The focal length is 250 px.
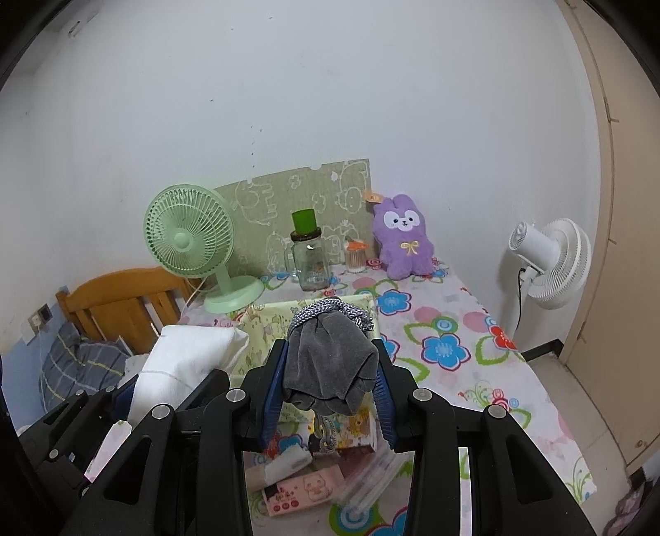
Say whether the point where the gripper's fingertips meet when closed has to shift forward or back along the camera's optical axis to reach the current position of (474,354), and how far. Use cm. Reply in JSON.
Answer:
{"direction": "forward", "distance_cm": 20.6}

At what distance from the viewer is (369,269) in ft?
2.159

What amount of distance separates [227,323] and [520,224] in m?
0.824

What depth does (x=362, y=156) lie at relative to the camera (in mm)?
594

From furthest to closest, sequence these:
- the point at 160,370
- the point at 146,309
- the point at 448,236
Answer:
the point at 146,309 → the point at 448,236 → the point at 160,370

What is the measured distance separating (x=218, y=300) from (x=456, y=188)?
717mm

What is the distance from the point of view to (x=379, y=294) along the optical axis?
54.0 cm

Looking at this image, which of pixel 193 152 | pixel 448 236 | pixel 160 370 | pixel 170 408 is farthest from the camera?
pixel 448 236

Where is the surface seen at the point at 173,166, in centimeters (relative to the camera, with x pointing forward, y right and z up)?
(57.7, -44.3, 33.2)

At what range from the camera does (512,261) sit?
28.66 inches

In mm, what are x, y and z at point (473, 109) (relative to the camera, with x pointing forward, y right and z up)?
(510, 414, 493)

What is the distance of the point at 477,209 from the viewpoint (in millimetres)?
651

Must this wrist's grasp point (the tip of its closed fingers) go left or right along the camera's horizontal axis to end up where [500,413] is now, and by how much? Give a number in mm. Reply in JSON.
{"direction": "right", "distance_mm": 55}

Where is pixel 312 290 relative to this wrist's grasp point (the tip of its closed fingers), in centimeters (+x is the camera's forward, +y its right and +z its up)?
(47.6, -3.9, 1.8)

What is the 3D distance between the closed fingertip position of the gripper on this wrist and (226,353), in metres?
0.060

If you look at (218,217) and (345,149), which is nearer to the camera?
(218,217)

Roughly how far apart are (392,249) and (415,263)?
0.212 feet

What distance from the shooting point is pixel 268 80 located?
48.6 cm

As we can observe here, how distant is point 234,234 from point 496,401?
54.2cm

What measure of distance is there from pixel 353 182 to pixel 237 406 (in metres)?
0.640

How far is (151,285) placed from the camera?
2.318 ft

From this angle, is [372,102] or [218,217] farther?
[372,102]

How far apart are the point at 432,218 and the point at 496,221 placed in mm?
240

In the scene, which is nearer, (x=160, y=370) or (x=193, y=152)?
(x=160, y=370)

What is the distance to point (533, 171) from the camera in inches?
22.76

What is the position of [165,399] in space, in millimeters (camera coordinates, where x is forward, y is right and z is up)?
(101, -83, -60)

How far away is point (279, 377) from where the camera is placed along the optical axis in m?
0.095
